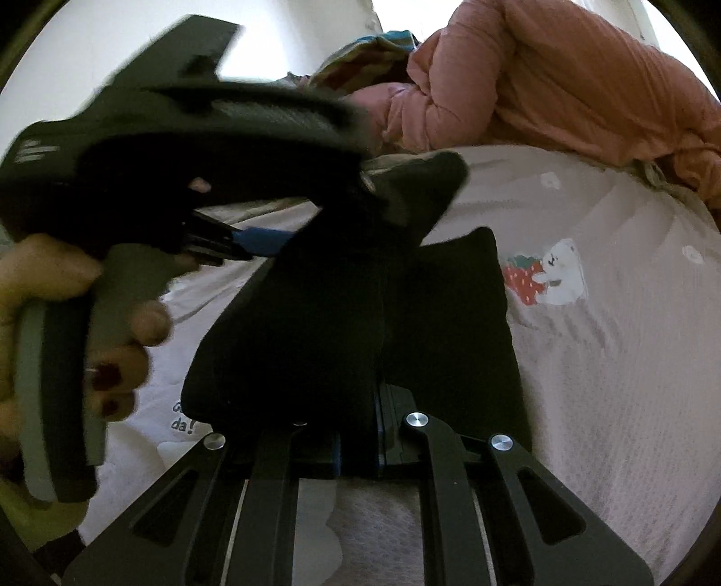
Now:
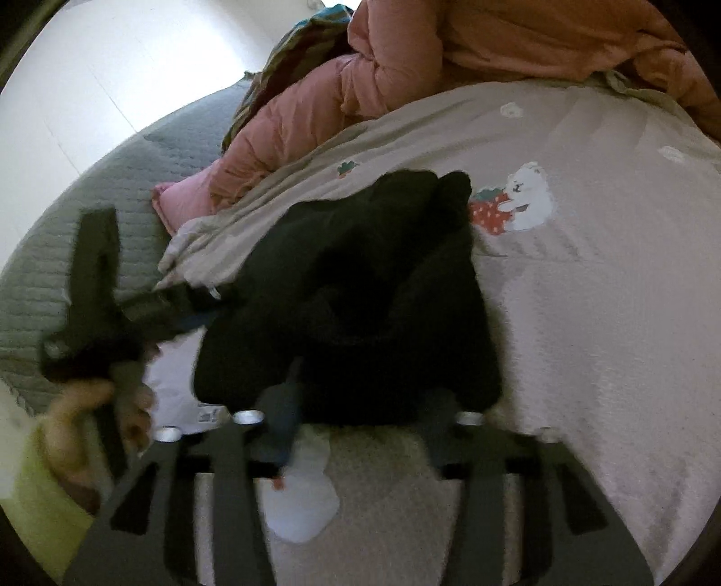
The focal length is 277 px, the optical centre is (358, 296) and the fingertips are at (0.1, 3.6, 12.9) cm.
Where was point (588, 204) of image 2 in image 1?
[615, 292]
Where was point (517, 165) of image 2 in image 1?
[555, 239]
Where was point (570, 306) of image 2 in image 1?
[593, 390]
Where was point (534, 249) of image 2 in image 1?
[563, 327]
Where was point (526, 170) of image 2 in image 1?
[562, 245]
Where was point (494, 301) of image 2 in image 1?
[524, 373]
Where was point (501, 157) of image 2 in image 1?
[535, 226]
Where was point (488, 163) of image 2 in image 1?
[521, 229]
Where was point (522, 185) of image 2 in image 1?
[556, 260]
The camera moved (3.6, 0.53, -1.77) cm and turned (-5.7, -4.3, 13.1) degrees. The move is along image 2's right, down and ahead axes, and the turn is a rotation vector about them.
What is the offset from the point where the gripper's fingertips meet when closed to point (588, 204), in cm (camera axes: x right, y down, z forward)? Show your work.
In image 1: (615, 292)
Lens distortion: too large to triangulate
Estimated depth ≈ 15.1 cm
Right of the camera ≈ 17.9 cm
Down from the camera ≈ -7.1 cm
From the fingertips = (right, down, depth) − fingertips = (17.9, -7.1, 15.1) − (0.1, 3.6, 12.9) = (17.8, -10.7, 2.2) cm
Would closing now pinch that exact spot? no
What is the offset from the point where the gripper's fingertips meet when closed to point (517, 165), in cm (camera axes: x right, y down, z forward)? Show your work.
In image 1: (555, 239)
Lens distortion: too large to triangulate
Estimated depth ≈ 22.4 cm
Right of the camera ≈ 16.2 cm
Down from the camera ≈ -13.3 cm
From the fingertips = (right, down, depth) − fingertips = (16.2, -13.3, 22.4) − (0.1, 3.6, 12.9) = (16.1, -16.9, 9.5) cm
Would closing now pinch that exact spot? no
